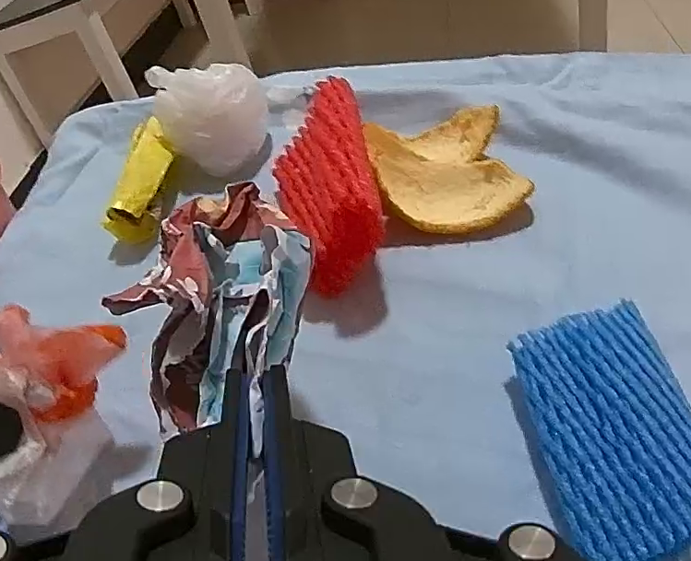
(1) closer to camera: the point at [619, 500] or the point at [85, 478]?
Solution: point at [619, 500]
(2) Is the point at [187, 37] nearer the camera than the point at [178, 264], or is it the reverse?
Solution: point at [178, 264]
(3) Could you tell me how far apart the point at [178, 264] and the point at [85, 478] really are in mm? Digits only.
Solution: 114
(4) Check whether the point at [183, 242] lies at a greater depth than the point at [466, 16]. (Y/N)
Solution: N.
(5) Report the depth value at the point at [369, 149]. Answer in mm. Digits only.
Solution: 255
(6) What's the distance between the point at [369, 149] and the point at [466, 16] in mm? Digits only.
Solution: 1385
(7) Using depth, how far is the point at [187, 37] from the point at [183, 242] in mm? Digits only.
Solution: 1815
